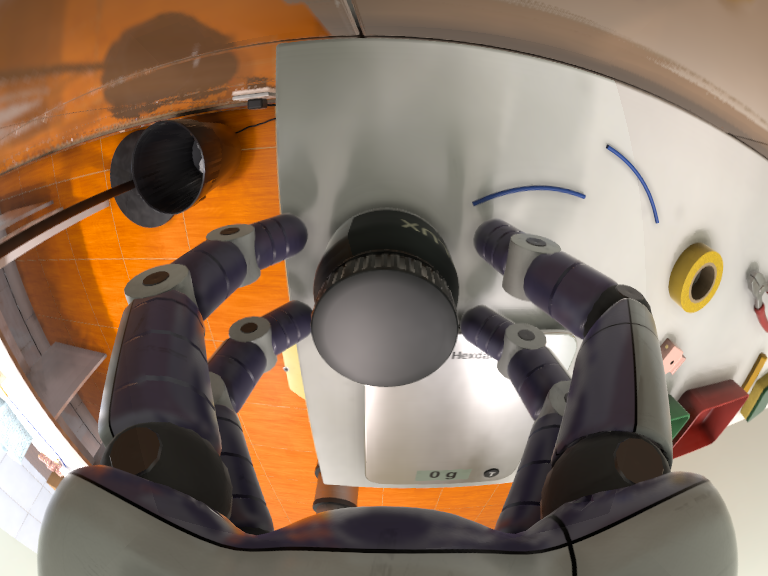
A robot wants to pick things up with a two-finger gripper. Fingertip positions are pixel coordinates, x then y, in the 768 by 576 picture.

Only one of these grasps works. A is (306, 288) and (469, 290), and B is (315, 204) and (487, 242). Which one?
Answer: A

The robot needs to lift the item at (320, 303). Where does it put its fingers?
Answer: [[304, 290], [470, 297]]

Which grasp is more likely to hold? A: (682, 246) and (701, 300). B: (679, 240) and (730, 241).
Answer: A

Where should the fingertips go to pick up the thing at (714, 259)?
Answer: [[670, 312], [713, 236]]

